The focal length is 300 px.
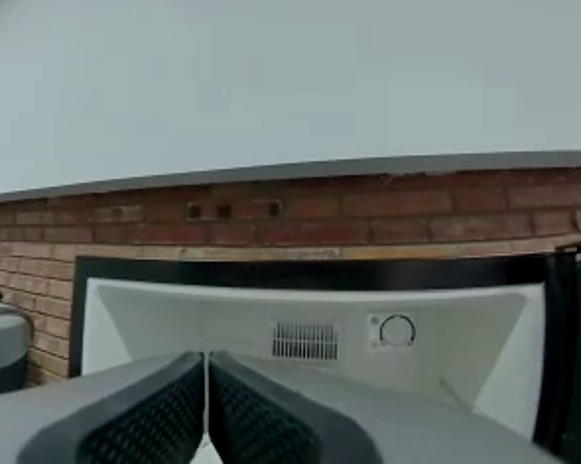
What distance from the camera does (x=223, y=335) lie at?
1.390ft

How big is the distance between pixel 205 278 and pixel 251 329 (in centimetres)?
22.0

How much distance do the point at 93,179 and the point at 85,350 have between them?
0.509 meters

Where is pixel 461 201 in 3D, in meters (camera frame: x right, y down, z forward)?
(0.362, -0.059, 0.621)

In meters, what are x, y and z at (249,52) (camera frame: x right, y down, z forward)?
(-0.074, -0.396, 0.589)

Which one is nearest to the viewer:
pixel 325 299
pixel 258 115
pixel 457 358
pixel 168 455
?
pixel 168 455

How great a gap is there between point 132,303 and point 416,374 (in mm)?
362

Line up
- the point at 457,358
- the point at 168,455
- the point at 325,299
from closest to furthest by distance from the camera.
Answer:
the point at 168,455
the point at 325,299
the point at 457,358

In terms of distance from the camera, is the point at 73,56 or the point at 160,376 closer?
the point at 160,376

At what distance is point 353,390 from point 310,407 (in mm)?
16

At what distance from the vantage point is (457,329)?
12.19 inches

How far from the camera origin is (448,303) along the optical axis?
0.683 ft

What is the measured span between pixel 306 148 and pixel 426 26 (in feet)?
1.260

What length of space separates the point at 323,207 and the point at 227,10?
0.537 metres

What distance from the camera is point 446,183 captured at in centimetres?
62.8

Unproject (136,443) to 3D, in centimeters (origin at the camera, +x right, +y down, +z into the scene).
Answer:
(-3.5, 5.6, 6.1)

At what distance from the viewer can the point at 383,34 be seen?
1.838 ft

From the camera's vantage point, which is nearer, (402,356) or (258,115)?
(402,356)

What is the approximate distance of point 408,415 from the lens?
2.66 inches

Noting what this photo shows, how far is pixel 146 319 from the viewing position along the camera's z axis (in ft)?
1.031

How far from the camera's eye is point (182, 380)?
87 millimetres

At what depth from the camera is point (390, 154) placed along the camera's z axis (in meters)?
0.520

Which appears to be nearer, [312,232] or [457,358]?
[457,358]
